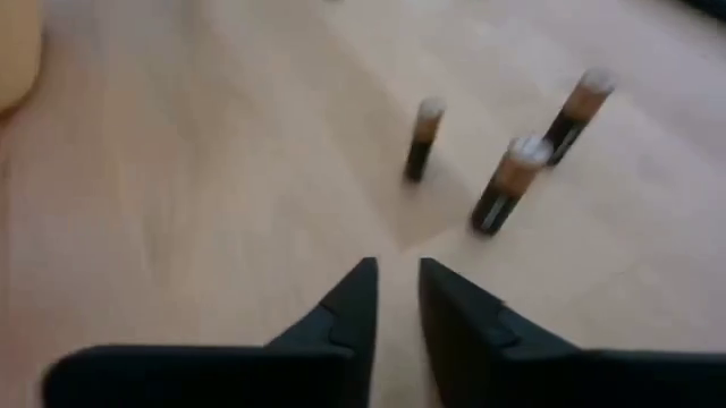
> quick check: gripper to the left of the small battery at <528, 154>? Return a boolean.
True
> Which way should the gripper move sideways to get away from the copper-coloured battery at <432, 108>, left or right?
left
> Would a 9 cm advance of the gripper push its fingertips past the spot where they're even with the copper-coloured battery at <432, 108>? Return a boolean.
True
> Moving 6 cm along the pointing direction, do the gripper's fingertips undershoot the small battery at <528, 154>? Return a boolean.
False
